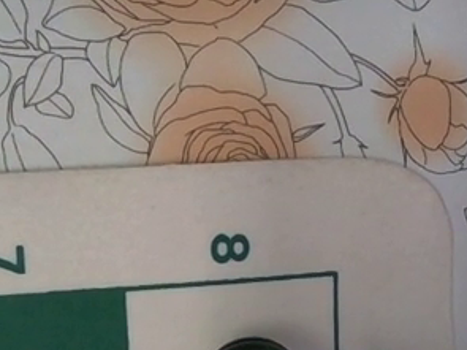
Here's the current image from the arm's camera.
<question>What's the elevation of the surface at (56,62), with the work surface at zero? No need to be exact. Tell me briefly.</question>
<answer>Its height is 0 cm.</answer>
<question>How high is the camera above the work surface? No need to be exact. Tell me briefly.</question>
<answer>The camera is at 12 cm.</answer>
